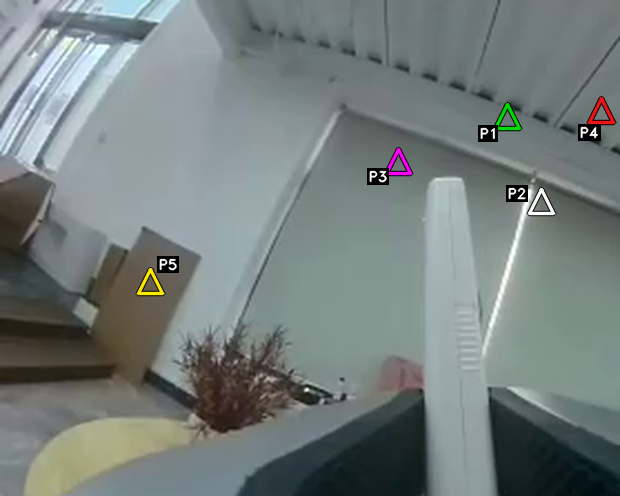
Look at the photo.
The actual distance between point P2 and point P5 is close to 9.9 feet.
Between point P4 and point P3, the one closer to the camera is point P4.
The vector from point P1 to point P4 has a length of 2.4 feet.
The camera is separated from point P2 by 7.1 feet.
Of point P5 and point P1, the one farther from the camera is point P5.
